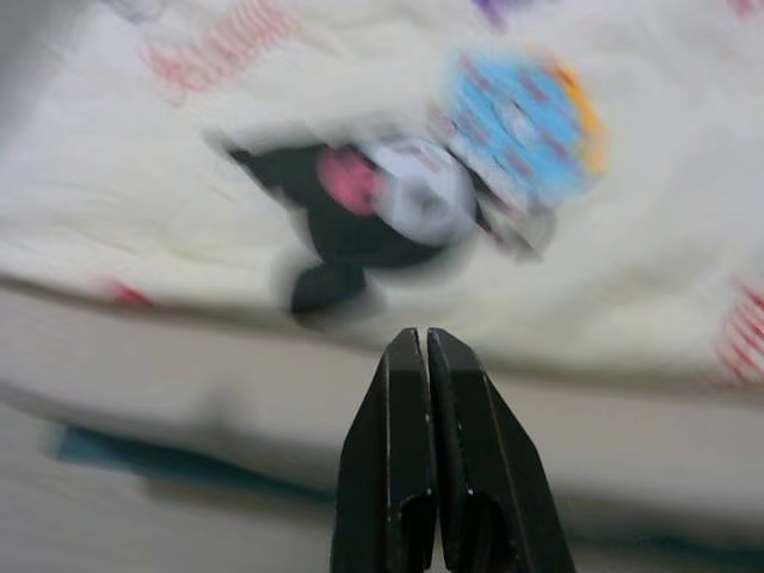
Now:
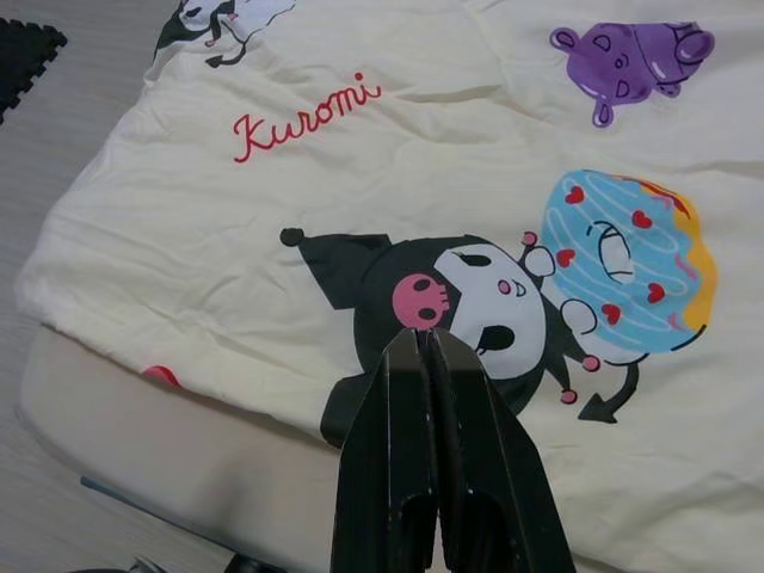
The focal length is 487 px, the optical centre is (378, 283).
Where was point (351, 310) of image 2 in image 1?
[303, 210]
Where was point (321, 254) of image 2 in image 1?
[269, 168]
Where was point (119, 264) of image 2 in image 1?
[67, 209]
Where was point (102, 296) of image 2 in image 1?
[54, 241]
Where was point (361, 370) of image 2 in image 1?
[321, 260]
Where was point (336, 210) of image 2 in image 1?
[274, 129]
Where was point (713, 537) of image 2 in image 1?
[629, 331]
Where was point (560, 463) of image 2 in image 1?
[504, 299]
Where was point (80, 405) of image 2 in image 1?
[50, 349]
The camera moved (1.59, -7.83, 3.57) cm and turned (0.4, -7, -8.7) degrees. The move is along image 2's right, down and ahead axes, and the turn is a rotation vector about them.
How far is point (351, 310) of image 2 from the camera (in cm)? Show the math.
Match in image 1: (303, 210)
Lens distortion: small
Corrected for the turn = (303, 210) rotated by (-0.4, 7, 8.7) degrees = (374, 208)
Disparity in y = 208 - 310 = -102 px
Pixels from centre = 208 - 283 = -75 px
Depth = (focal length · move down - pixels from centre · move ahead) / disparity = (487 · (-7.83) - (-75) · 3.57) / (-102) = (-3813.21 - (-267.75)) / (-102) = -3545.46 / (-102) = 34.8 cm
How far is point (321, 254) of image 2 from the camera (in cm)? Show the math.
Match in image 1: (269, 168)
Lens distortion: small
Corrected for the turn = (269, 168) rotated by (-0.4, 7, 8.7) degrees = (348, 163)
Disparity in y = 163 - 254 = -91 px
Pixels from centre = 163 - 283 = -120 px
Depth = (focal length · move down - pixels from centre · move ahead) / disparity = (487 · (-7.83) - (-120) · 3.57) / (-91) = (-3813.21 - (-428.4)) / (-91) = -3384.81 / (-91) = 37.2 cm
